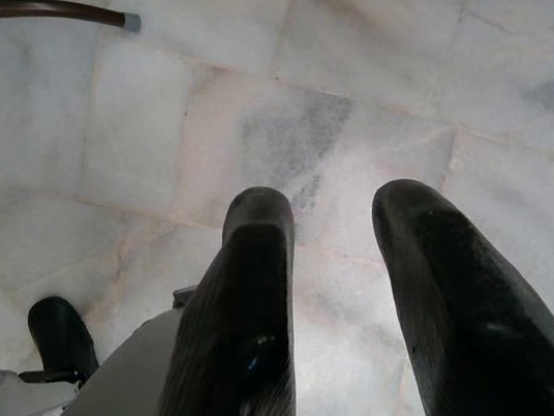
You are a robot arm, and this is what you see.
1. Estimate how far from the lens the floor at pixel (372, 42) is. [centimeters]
around 65 centimeters
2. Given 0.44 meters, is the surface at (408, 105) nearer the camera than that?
no
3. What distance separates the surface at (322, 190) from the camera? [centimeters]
around 65 centimeters
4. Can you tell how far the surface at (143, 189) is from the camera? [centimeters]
around 64 centimeters
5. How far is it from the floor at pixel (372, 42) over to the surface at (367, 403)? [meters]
around 0.57 meters
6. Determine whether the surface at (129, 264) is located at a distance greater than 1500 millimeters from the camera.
no
